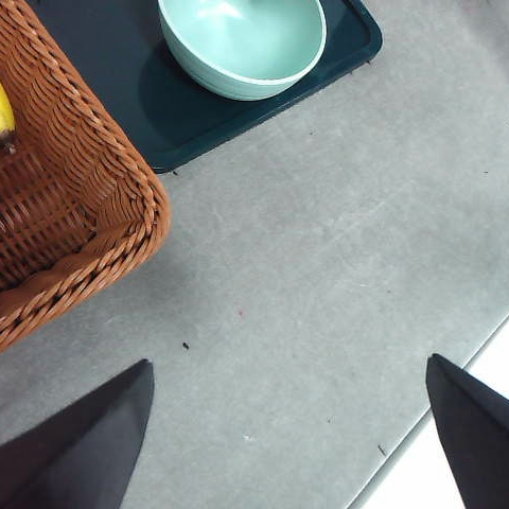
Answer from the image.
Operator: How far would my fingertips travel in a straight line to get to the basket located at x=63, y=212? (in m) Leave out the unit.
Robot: 0.234
